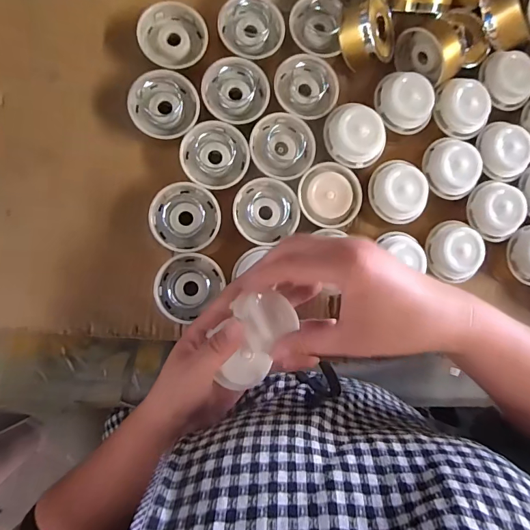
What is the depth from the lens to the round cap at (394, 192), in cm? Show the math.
Opposite edges: (398, 160), (398, 224)
Actual size across the line of sight ≈ 6.7 cm
Size in pixels = 224 - 160 = 64 px
Focal length ≈ 380 px
Distance = focal length · actual size / size in pixels = 380 · 6.7 / 64 = 39.8 cm
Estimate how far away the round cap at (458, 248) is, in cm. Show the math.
Opposite edges: (455, 220), (455, 283)
Actual size across the line of sight ≈ 6.6 cm
Size in pixels = 283 - 220 = 63 px
Distance = focal length · actual size / size in pixels = 380 · 6.6 / 63 = 39.8 cm
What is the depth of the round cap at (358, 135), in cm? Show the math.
Opposite edges: (354, 103), (354, 169)
Actual size across the line of sight ≈ 6.7 cm
Size in pixels = 169 - 103 = 66 px
Distance = focal length · actual size / size in pixels = 380 · 6.7 / 66 = 38.6 cm
